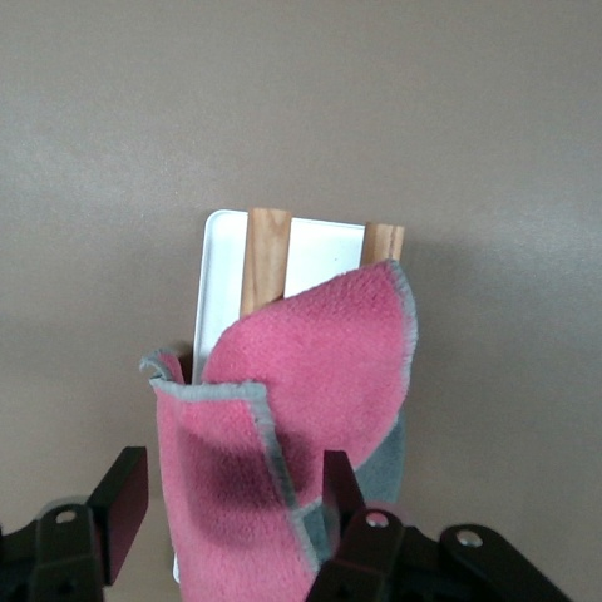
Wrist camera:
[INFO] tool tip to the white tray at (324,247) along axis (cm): 12.3
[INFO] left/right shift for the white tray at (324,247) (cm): right 4.4
